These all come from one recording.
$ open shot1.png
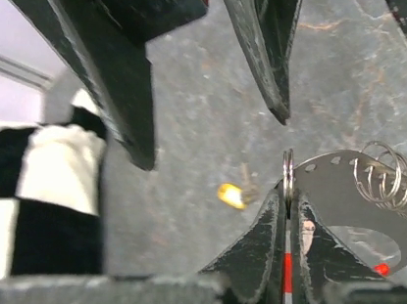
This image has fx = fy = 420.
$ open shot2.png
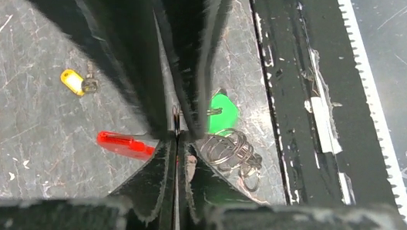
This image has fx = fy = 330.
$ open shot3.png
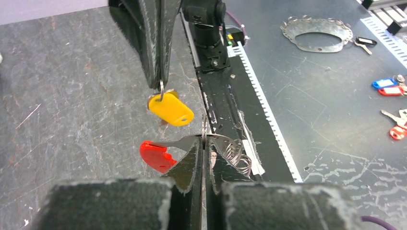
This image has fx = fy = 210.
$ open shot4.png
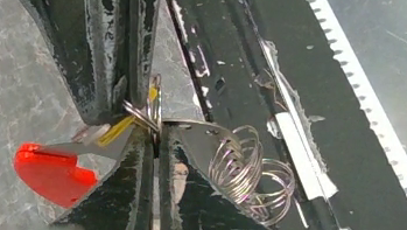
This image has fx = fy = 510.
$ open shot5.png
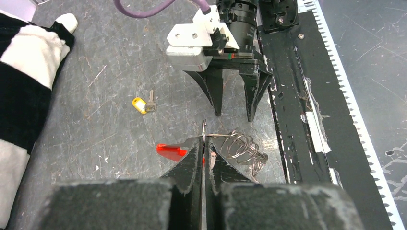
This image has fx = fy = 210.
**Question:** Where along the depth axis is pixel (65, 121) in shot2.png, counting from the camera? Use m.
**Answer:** 0.447

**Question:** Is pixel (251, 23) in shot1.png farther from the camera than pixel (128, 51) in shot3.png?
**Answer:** no

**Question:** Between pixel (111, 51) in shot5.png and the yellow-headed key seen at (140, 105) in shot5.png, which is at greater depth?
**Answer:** pixel (111, 51) in shot5.png

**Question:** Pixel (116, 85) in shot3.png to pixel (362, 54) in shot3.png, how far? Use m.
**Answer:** 0.592

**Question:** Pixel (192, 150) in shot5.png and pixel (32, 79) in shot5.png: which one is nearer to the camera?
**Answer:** pixel (192, 150) in shot5.png

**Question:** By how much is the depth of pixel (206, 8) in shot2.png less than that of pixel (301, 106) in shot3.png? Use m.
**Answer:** 0.359

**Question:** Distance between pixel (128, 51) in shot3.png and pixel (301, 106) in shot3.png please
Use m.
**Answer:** 0.450

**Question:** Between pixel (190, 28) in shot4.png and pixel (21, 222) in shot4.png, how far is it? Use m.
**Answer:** 0.209

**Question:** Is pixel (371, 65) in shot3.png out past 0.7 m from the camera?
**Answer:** no

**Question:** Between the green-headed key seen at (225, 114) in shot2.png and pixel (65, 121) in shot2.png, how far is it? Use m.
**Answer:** 0.219

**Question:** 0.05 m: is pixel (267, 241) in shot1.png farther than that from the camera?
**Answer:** yes

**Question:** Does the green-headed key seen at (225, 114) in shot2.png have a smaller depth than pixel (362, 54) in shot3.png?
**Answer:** yes

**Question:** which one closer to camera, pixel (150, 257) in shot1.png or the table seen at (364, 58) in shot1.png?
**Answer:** table seen at (364, 58) in shot1.png

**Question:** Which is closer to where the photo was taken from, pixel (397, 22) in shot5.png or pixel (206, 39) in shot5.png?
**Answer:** pixel (206, 39) in shot5.png

